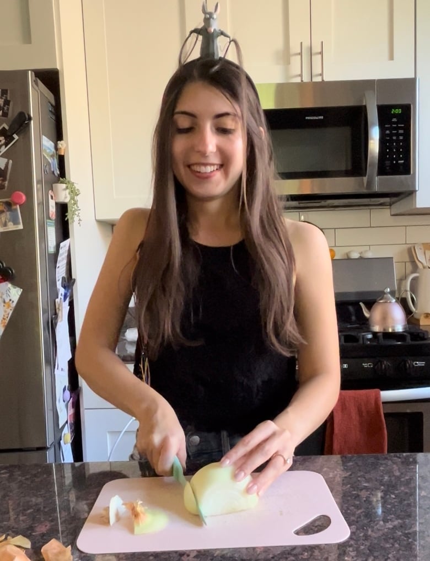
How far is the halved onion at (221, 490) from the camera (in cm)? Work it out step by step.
Edge pixels: (183, 497), (258, 497)
Actual span ≈ 8.6 cm
Span in the image = 258 − 183 = 75 px
Focal length ≈ 520 px
Distance from the camera = focal length × actual span ÷ span in the image = 520 × 8.6 ÷ 75 = 59.6 cm
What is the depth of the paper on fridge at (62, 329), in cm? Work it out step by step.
Edge pixels: (62, 296), (64, 371)
Actual span ≈ 22.9 cm
Span in the image = √((64 − 62)² + (371 − 296)²) = 75 px
Distance from the camera = focal length × actual span ÷ span in the image = 520 × 22.9 ÷ 75 = 158.8 cm
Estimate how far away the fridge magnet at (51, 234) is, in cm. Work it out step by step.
Edge pixels: (50, 220), (51, 253)
Actual span ≈ 9.9 cm
Span in the image = √((51 − 50)² + (253 − 220)²) = 33 px
Distance from the camera = focal length × actual span ÷ span in the image = 520 × 9.9 ÷ 33 = 156.0 cm
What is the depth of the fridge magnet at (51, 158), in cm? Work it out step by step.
Edge pixels: (46, 136), (55, 177)
Actual span ≈ 12.4 cm
Span in the image = √((55 − 46)² + (177 − 136)²) = 42 px
Distance from the camera = focal length × actual span ÷ span in the image = 520 × 12.4 ÷ 42 = 153.5 cm
